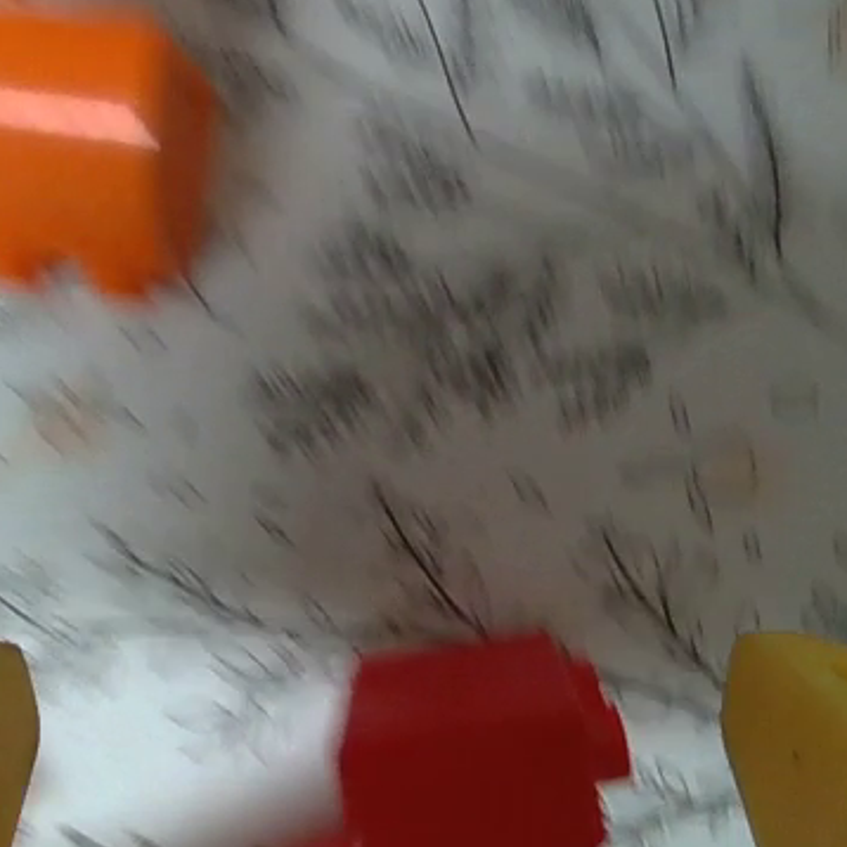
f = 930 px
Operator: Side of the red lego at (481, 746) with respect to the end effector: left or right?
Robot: Right
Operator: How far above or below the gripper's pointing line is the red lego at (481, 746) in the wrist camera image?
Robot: Down 0.6 in
